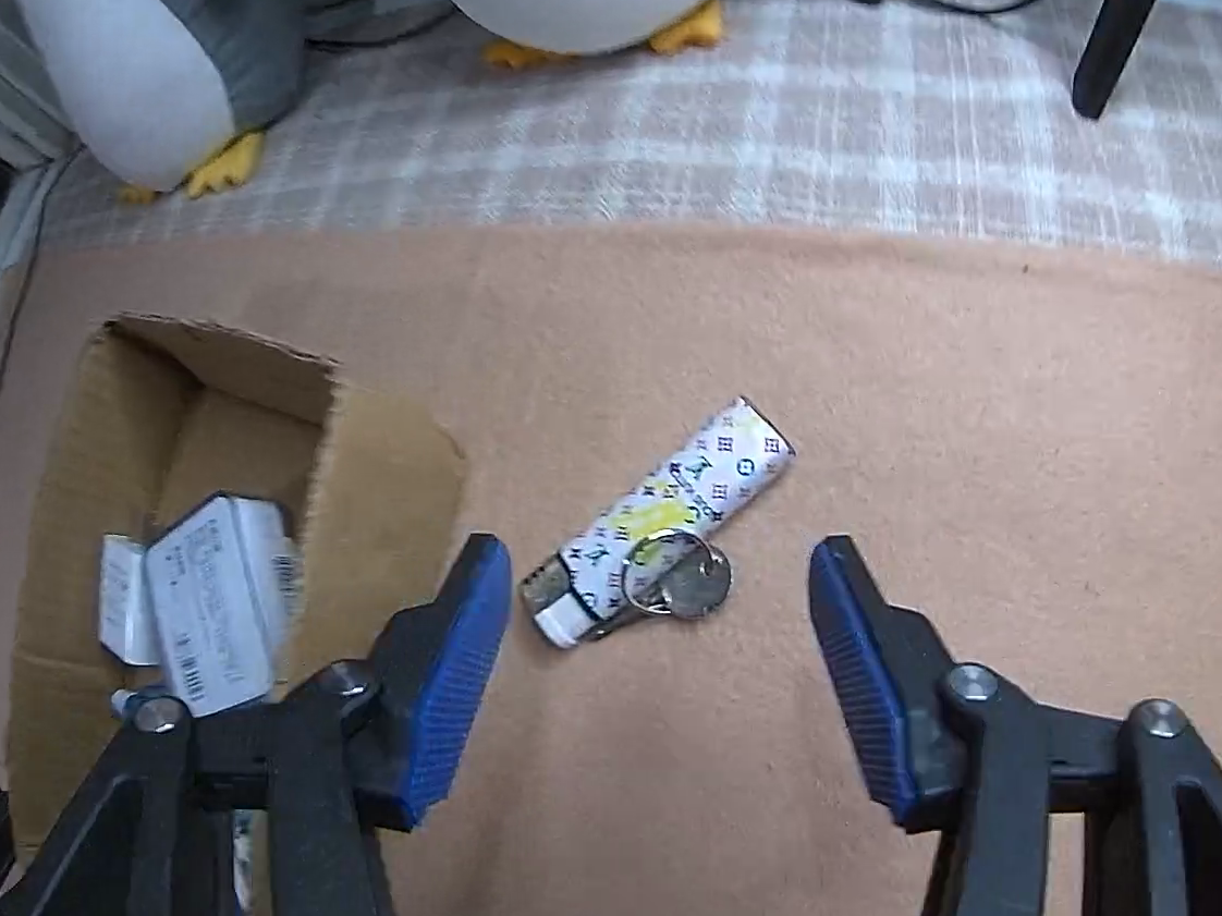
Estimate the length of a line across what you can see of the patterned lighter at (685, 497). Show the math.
Physical span ~ 8.2 cm
Endpoints: (538, 624), (770, 425)
Span in the image = sqrt((770 - 538)**2 + (624 - 425)**2) = 306 px
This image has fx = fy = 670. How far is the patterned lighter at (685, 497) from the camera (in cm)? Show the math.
Depth = focal length * physical span / span in the image = 670 * 8.2 / 306 = 18.0 cm
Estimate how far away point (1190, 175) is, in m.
0.173
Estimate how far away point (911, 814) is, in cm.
6.1
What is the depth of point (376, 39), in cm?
31.2
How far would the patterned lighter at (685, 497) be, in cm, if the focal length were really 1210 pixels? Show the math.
Depth = focal length * physical span / span in the image = 1210 * 8.2 / 306 = 32.4 cm
